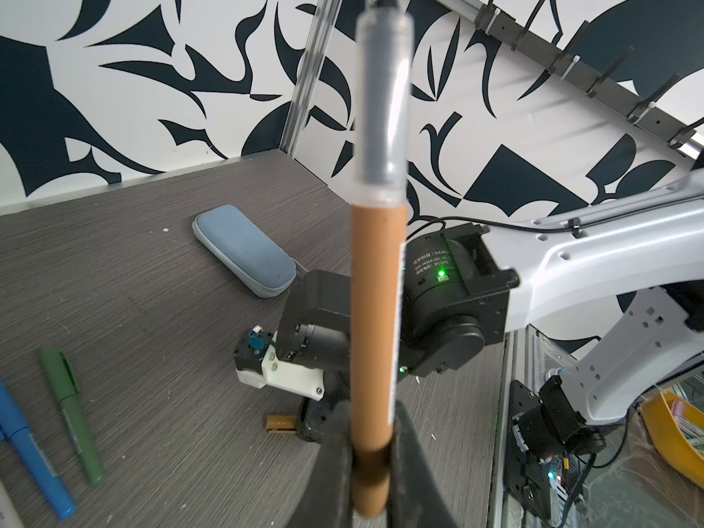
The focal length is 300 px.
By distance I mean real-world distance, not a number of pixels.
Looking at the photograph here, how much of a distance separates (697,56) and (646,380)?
475 millimetres

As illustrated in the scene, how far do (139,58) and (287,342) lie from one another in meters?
0.492

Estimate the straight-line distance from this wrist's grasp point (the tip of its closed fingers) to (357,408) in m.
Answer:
0.034

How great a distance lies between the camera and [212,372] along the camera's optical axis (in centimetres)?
37.0

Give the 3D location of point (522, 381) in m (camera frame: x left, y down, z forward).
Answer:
(-0.339, 0.218, 0.575)

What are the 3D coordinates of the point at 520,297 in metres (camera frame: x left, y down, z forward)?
(-0.108, 0.020, 0.184)

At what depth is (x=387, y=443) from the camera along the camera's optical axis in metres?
0.070

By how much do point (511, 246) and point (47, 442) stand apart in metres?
0.416

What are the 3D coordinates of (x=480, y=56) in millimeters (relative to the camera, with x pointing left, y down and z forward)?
(-254, -382, 553)

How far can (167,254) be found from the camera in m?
0.451

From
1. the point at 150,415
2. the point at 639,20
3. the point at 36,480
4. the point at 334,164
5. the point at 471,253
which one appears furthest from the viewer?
the point at 334,164

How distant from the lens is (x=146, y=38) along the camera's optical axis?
1.429 ft

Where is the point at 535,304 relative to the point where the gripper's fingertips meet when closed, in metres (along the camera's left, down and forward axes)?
(-0.119, -0.022, 0.096)

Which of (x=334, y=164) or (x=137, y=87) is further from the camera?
(x=334, y=164)

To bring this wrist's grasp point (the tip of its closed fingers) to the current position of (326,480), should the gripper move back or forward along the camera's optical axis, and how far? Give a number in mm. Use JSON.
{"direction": "back", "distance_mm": 35}

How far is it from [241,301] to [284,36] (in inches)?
21.00

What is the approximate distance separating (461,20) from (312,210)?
462 mm

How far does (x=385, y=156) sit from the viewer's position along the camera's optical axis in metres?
0.046

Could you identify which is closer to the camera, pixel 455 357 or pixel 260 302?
pixel 455 357

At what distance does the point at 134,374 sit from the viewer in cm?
33.8

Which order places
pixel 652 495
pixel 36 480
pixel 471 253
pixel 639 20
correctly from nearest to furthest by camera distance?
pixel 471 253, pixel 36 480, pixel 639 20, pixel 652 495

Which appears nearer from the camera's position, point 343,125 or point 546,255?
point 546,255

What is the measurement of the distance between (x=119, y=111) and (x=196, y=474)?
1.601 feet

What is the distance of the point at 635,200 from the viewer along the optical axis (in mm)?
189

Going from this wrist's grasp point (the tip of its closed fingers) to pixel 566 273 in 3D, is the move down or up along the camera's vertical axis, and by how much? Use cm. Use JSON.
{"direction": "up", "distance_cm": 4.2}

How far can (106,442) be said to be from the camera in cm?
29.5

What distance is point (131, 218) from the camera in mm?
468
